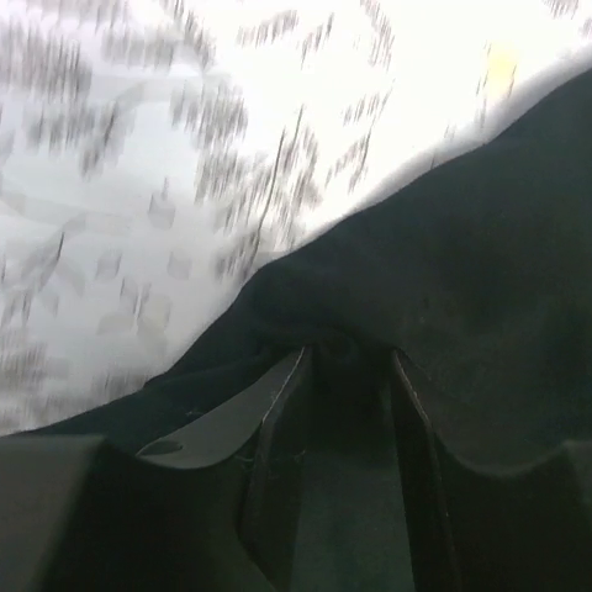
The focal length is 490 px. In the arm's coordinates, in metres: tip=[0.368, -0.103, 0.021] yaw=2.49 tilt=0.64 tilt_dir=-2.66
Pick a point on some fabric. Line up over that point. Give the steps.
Fabric: at (162, 144)
Where the gripper would land: (346, 358)
Error right in the picture ≈ -0.048 m
Error up in the picture ≈ 0.063 m
Picture right, in the arm's axes = (cos(yaw), sin(yaw)) = (cos(2.49), sin(2.49)) = (-0.795, 0.606)
Picture up, in the arm's axes = (-sin(yaw), cos(yaw)) = (-0.606, -0.795)
Move = error right × picture right + error up × picture up = -0.048 × (-0.795, 0.606) + 0.063 × (-0.606, -0.795) = (0.000, -0.079) m
Target = tip + move = (0.368, -0.103) + (0.000, -0.079) = (0.368, -0.182) m
Length of the move = √(0.000² + (-0.079)²) = 0.079 m
Lined up to begin with (within 0.02 m)? 0.079 ≥ 0.02, so no
